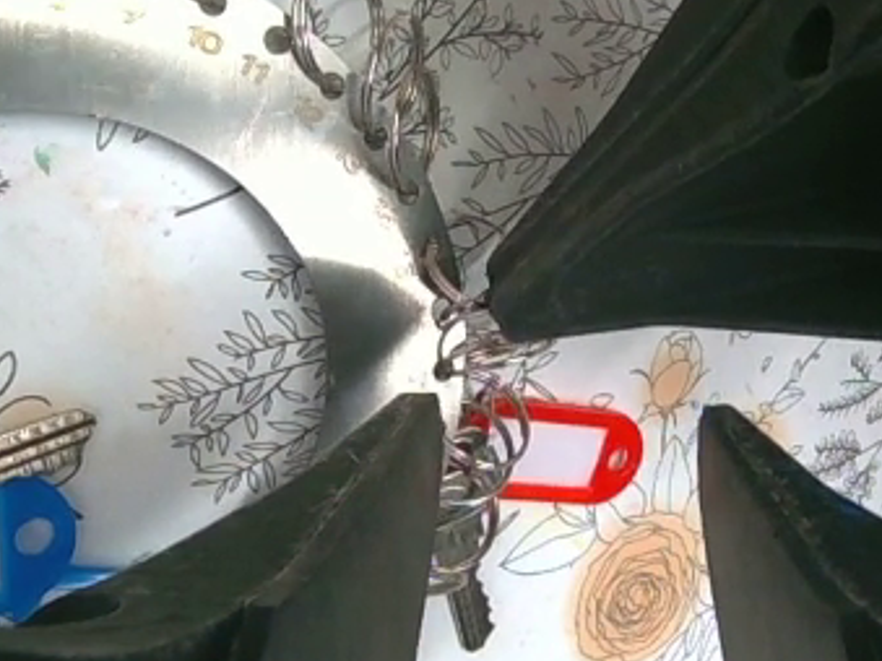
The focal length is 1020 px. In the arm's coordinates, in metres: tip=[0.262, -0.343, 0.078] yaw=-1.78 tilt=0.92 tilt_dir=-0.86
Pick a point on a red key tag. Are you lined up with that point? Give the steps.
Red key tag: pixel (581, 459)
Spot straight below the gripper: (379, 347)
Gap right in the image ≈ 0.049 m
Gap up in the image ≈ -0.033 m
Image right, in the arm's axes = (cos(yaw), sin(yaw)) = (cos(-1.78), sin(-1.78)) = (-0.208, -0.978)
Image up, in the arm's axes = (-sin(yaw), cos(yaw)) = (0.978, -0.208)
Move = gap right * image right + gap up * image up = 0.049 * (-0.208, -0.978) + (-0.033) * (0.978, -0.208) = (-0.042, -0.041) m
Target = tip + move = (0.262, -0.343) + (-0.042, -0.041) = (0.220, -0.384) m
Distance to move = sqrt((-0.042)^2 + (-0.041)^2) = 0.059 m
Lined up (within 0.02 m)? 0.059 >= 0.02, so no
